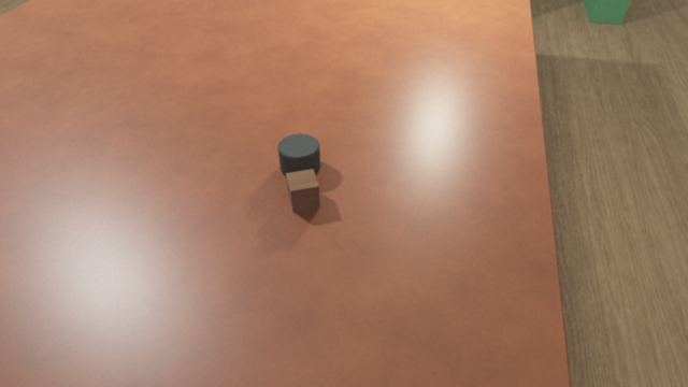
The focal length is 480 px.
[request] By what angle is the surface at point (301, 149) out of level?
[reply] ~0 deg
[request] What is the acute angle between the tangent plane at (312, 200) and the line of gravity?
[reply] ~0 deg
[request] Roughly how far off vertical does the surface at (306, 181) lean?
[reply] ~90 deg
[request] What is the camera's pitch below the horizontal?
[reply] ~42 deg
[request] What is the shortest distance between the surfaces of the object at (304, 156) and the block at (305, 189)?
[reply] ~1.9 cm
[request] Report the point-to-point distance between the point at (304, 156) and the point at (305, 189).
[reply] ~5.1 cm
